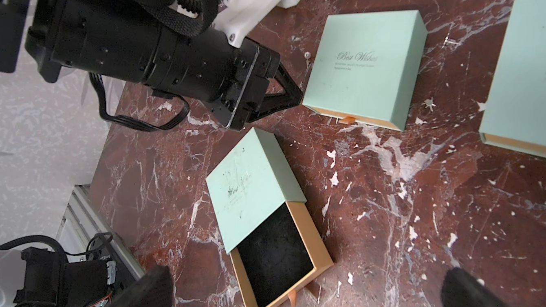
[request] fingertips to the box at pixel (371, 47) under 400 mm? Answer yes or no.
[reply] Yes.
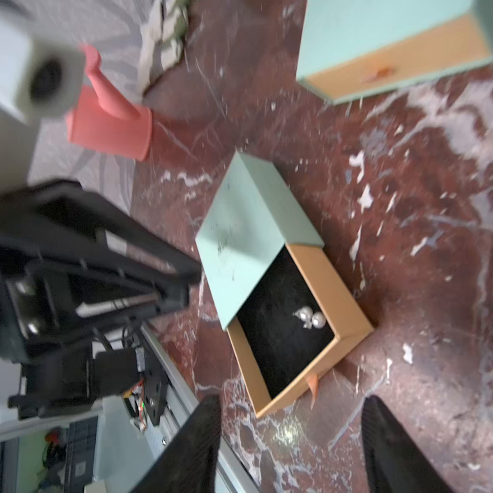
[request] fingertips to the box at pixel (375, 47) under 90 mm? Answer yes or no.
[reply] No.
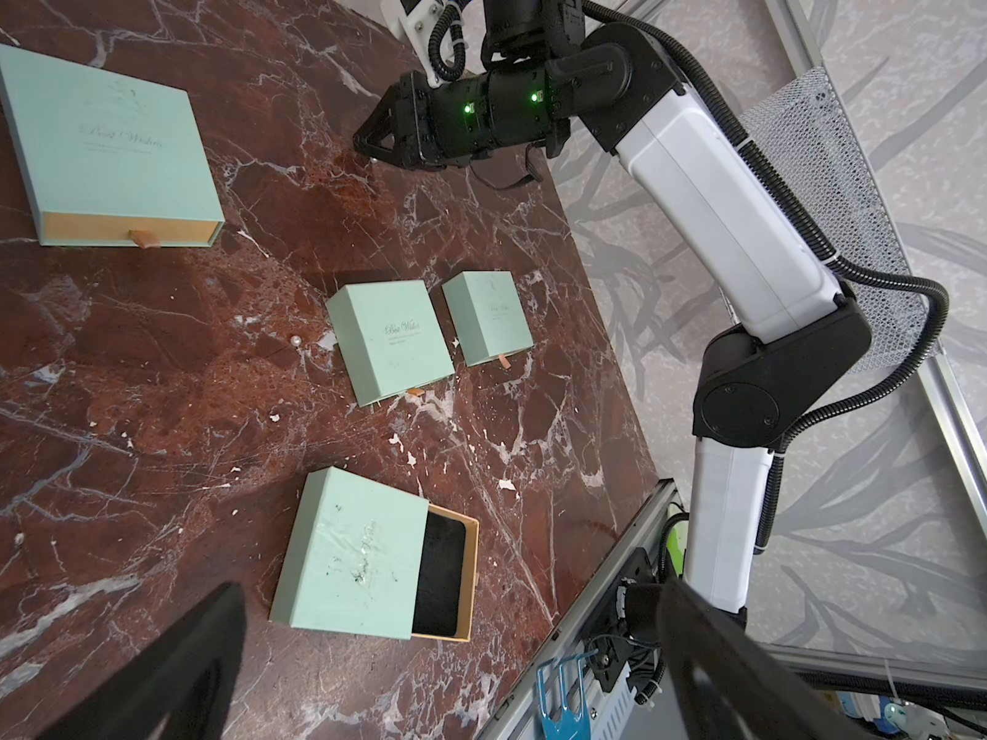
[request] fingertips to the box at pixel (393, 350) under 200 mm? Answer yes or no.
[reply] No.
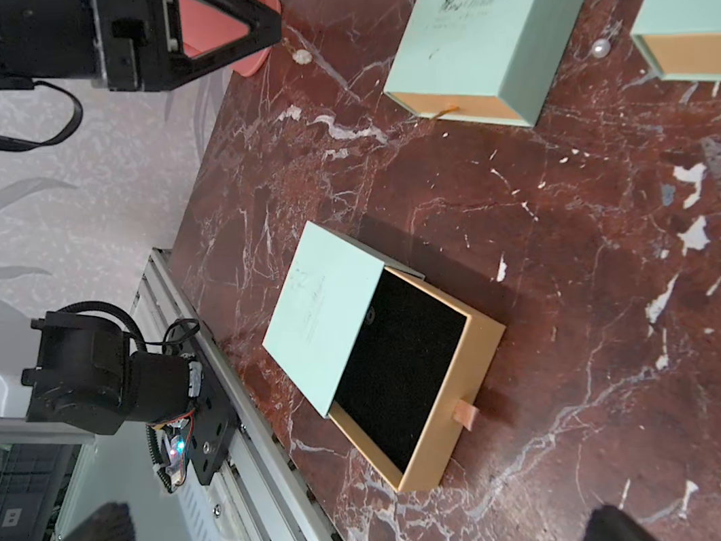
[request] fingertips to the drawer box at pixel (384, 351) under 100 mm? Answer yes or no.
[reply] No.
